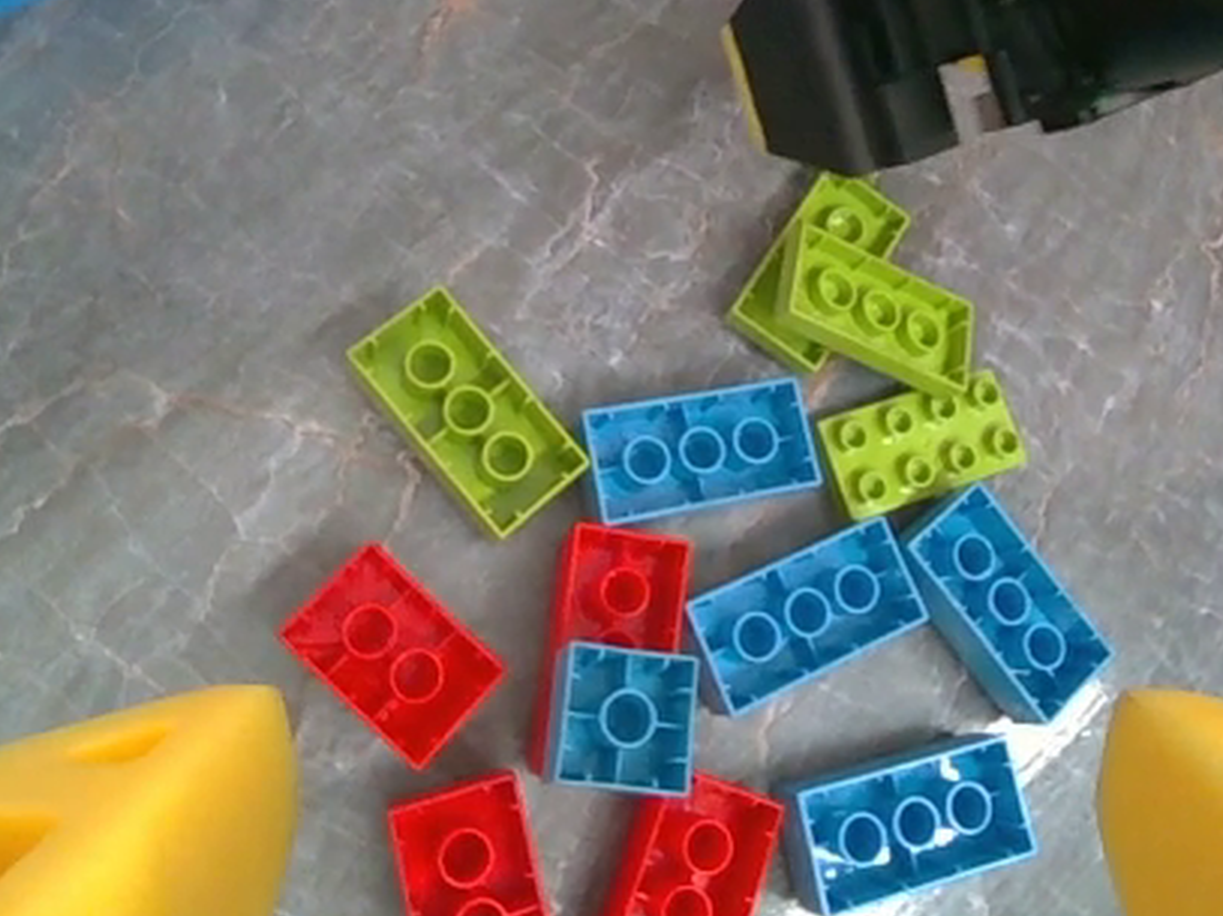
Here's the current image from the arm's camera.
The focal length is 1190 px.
Please work out how wide the blue brick is. Answer in a sentence.
The blue brick is approximately 3.4 cm in width.
Give an estimate of the overall length of the blue brick. Answer in a sentence.
Measured along its longest side, the blue brick is about 6.8 cm.
What distance is the green bricks from the camera at? Answer in a sentence.
The green bricks have a depth from the camera of 36.4 cm.
Say the depth of the blue brick. Answer in a sentence.
The picture puts the blue brick at a depth of 31.6 cm.
